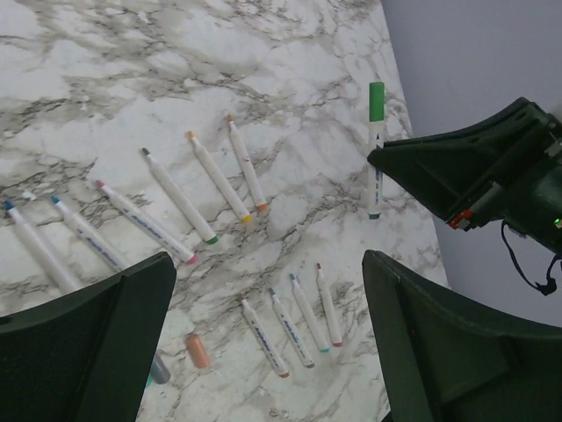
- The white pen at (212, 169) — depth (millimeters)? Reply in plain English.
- Around 358 millimetres.
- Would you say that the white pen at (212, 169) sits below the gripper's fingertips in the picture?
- No.
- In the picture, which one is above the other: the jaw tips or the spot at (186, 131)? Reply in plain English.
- The spot at (186, 131) appears above the jaw tips in the picture.
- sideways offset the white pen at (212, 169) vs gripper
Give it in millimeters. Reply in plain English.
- Approximately 66 millimetres left.
